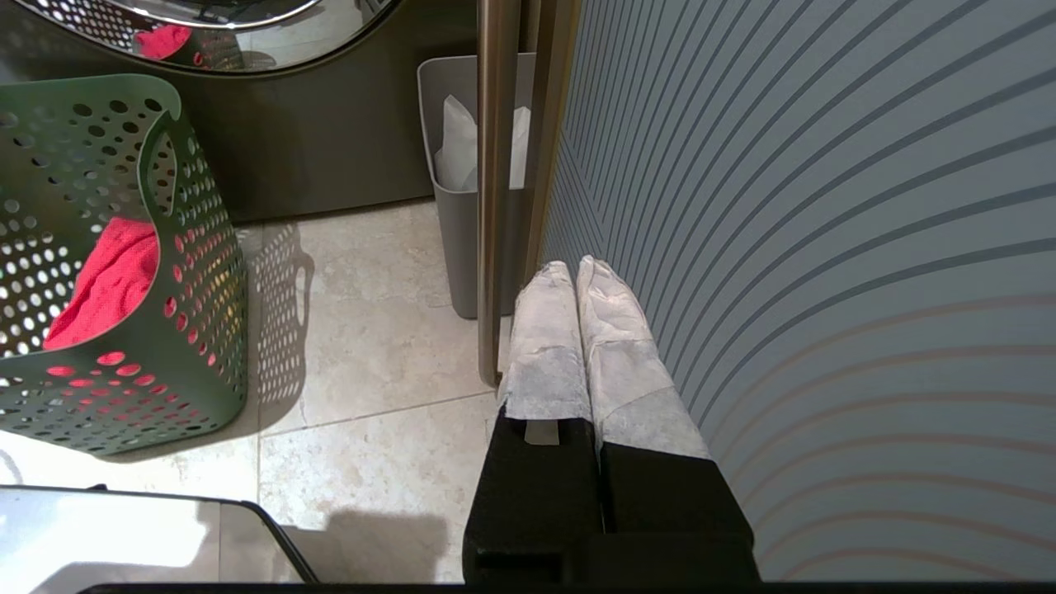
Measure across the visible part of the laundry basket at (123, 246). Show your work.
Actual size ≈ 46.1 cm
Edge pixels: (123, 75), (123, 450)
Size in the image = 450 − 75 = 375 px
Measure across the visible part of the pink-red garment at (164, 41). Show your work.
Actual size ≈ 6.1 cm
Edge pixels: (141, 48), (190, 35)
Size in the image = √((190 − 141)² + (48 − 35)²) = 51 px
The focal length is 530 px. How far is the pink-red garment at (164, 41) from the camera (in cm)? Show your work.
Depth = focal length × actual size ÷ size in the image = 530 × 6.1 ÷ 51 = 63.4 cm
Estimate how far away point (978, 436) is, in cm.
15.0
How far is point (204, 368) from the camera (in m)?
0.612
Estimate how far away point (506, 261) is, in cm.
51.2
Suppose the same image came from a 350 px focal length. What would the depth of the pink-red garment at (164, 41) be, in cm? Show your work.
Depth = focal length × actual size ÷ size in the image = 350 × 6.1 ÷ 51 = 41.9 cm
